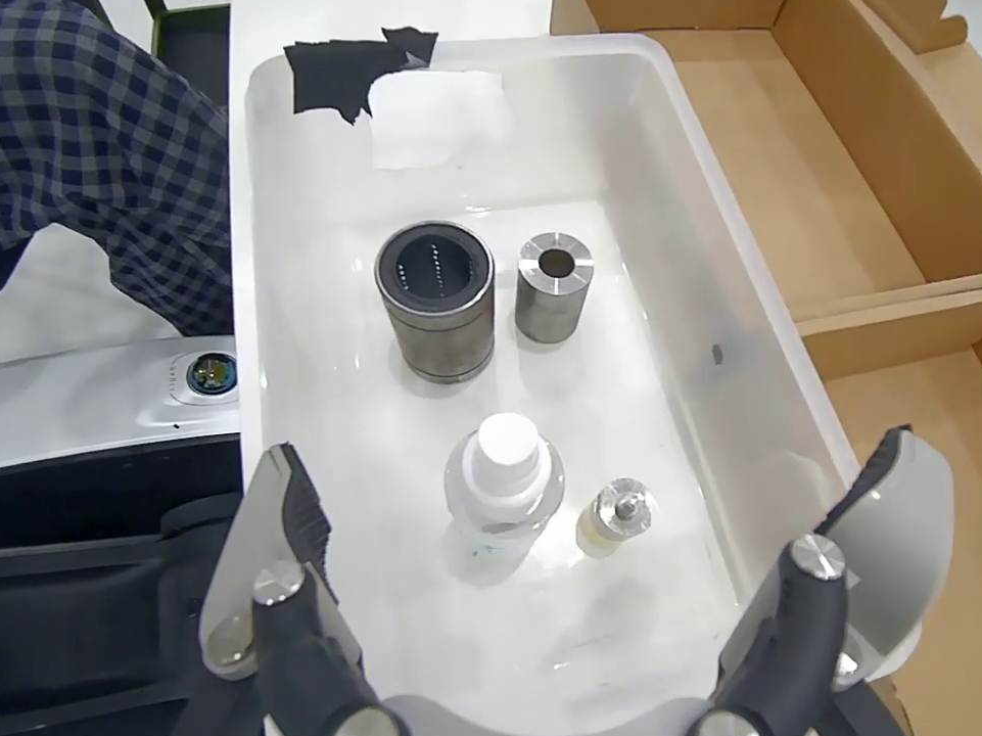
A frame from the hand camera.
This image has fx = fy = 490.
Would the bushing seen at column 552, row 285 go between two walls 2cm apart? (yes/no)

No

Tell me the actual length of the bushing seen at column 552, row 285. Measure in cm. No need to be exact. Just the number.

6

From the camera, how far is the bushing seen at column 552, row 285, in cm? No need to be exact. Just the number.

24

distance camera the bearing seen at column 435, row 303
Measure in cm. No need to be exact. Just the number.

20

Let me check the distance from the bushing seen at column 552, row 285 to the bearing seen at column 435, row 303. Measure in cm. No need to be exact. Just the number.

6

